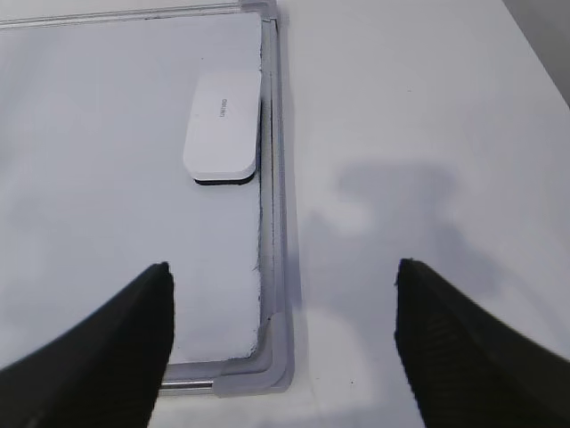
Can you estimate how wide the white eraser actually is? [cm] 6.1
